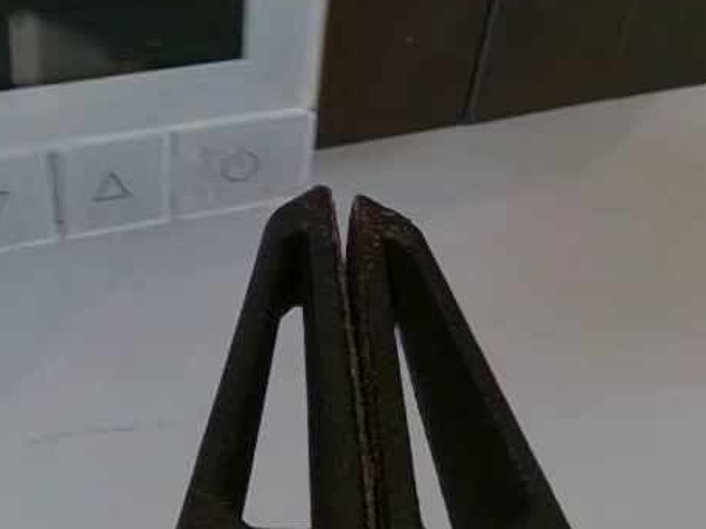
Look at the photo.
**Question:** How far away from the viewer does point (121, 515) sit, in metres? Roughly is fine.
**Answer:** About 0.21 metres from the camera.

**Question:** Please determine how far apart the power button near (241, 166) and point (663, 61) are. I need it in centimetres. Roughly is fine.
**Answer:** About 8 centimetres.

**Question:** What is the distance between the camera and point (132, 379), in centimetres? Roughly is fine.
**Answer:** Estimated at 19 centimetres.

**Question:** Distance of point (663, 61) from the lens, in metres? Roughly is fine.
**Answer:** 0.18 metres, roughly.

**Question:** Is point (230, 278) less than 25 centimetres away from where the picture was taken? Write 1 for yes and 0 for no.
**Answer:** 1

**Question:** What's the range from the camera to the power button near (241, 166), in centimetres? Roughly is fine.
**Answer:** Somewhere near 15 centimetres.

